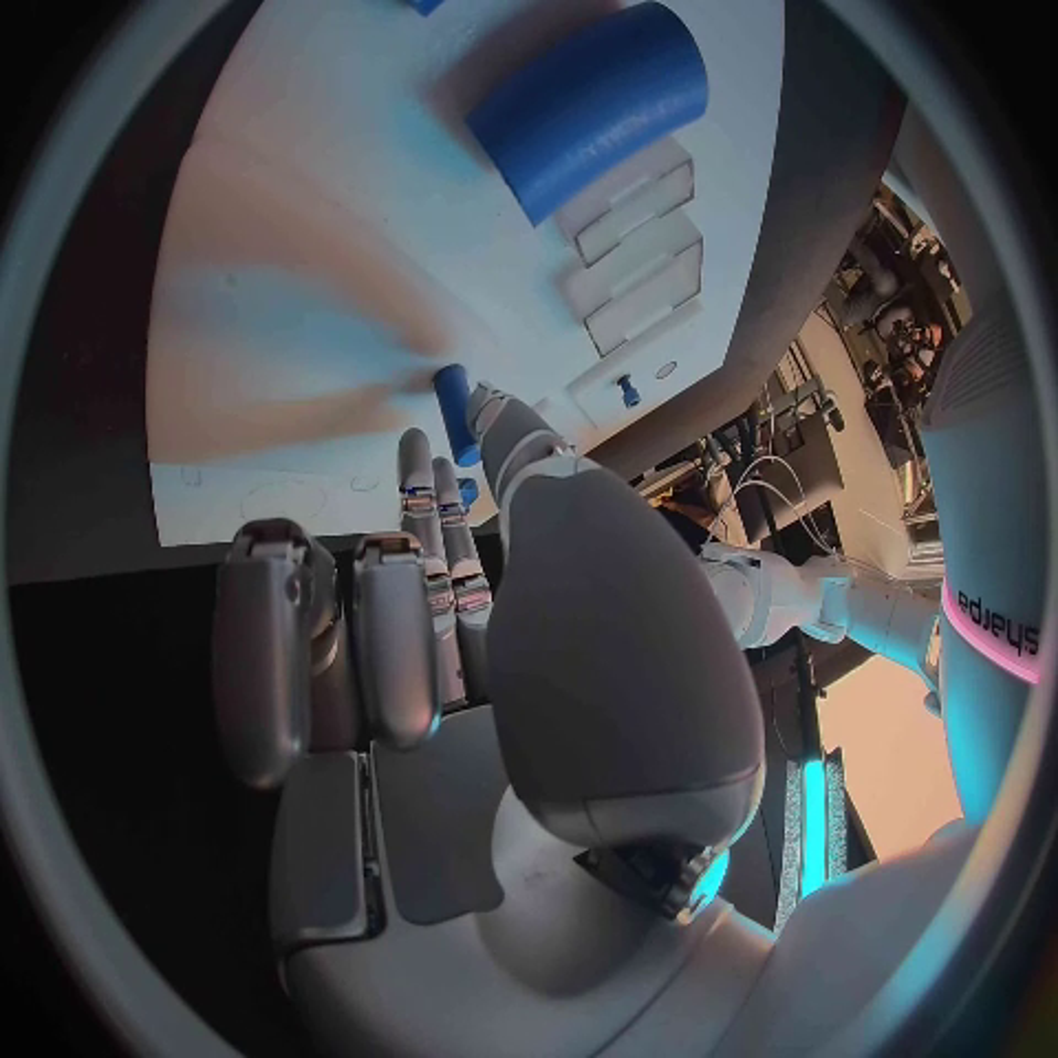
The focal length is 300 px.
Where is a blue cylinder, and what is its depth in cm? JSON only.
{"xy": [450, 384], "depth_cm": 13.0}
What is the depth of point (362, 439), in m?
0.164
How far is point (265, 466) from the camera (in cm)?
13.5
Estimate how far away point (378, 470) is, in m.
0.200
